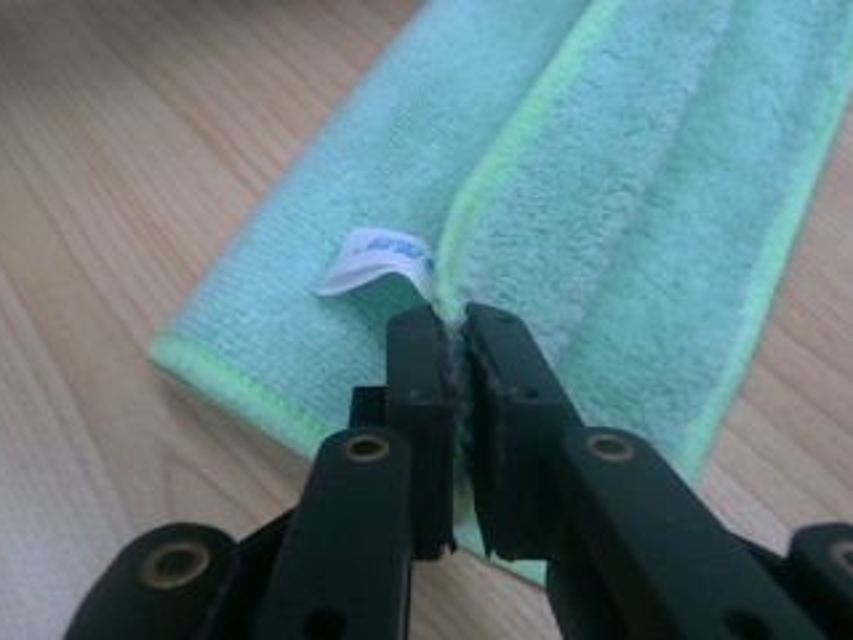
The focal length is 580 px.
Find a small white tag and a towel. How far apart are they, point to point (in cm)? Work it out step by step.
Small white tag: at (382, 252), depth ≈ 13.1 cm
Towel: at (582, 140), depth ≈ 14.8 cm
Difference in the image plane ≈ 5.9 cm
Depth difference = 14.8 − 13.1 = 1.7 cm
Total distance = √(difference in the image plane² + depth difference²) = √(5.9² + 1.7²) = 6.1 cm
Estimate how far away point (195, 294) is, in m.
0.134
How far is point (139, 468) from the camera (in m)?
0.133
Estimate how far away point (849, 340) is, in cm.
14.0
